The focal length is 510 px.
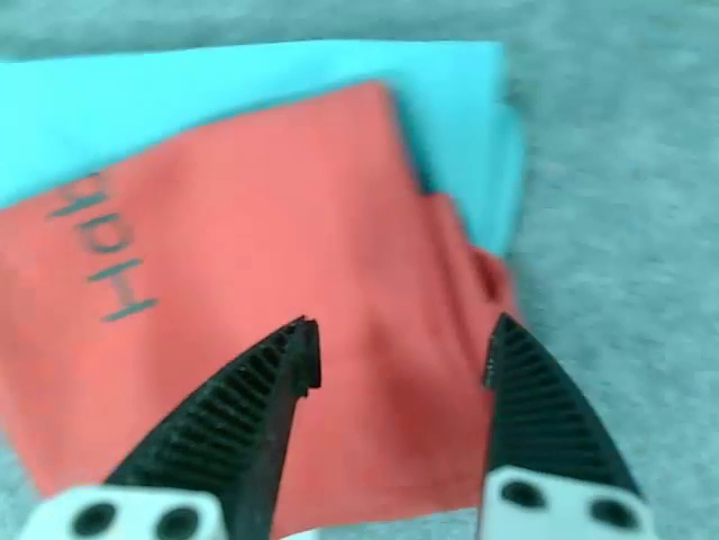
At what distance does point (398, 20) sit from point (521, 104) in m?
0.054

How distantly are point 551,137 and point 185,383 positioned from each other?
6.14 inches

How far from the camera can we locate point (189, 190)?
161 millimetres

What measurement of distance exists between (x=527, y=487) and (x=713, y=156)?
0.591ft

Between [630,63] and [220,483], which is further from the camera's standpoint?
[630,63]

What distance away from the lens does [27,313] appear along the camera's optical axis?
16.3cm

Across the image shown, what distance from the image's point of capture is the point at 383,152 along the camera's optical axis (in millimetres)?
157

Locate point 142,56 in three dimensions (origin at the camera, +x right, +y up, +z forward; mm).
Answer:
(-62, 60, 149)

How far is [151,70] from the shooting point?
0.151 m

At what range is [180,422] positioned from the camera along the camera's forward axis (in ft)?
0.303

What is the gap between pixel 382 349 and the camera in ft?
0.562

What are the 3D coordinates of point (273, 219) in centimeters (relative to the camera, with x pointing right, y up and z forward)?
(-2.6, 1.4, 16.3)

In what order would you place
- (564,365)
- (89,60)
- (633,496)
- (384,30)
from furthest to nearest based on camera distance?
(564,365)
(384,30)
(89,60)
(633,496)

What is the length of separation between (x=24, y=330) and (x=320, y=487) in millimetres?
110

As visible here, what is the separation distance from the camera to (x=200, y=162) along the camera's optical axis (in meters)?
0.158

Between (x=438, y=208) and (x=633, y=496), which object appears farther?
(x=438, y=208)

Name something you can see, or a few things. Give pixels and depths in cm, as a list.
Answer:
- red shirt (225, 246): 16.5 cm
- teal shirt (225, 83): 15.3 cm

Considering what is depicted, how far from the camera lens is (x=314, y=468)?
0.175 m
